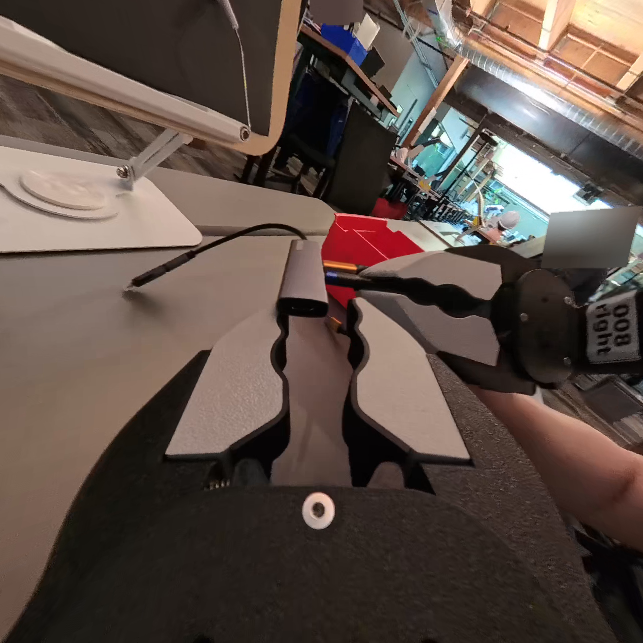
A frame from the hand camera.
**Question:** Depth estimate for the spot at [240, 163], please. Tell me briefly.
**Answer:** It's 118.1 inches away.

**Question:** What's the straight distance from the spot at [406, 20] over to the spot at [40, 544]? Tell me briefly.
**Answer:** Close to 300.8 inches.

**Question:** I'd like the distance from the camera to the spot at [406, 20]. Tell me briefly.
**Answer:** Depth: 195.9 inches.

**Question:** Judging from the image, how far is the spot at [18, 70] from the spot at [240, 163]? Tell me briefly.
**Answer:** About 132.4 inches, straight-line.

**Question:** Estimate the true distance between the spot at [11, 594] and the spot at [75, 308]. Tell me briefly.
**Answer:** Looks like 6.4 inches.

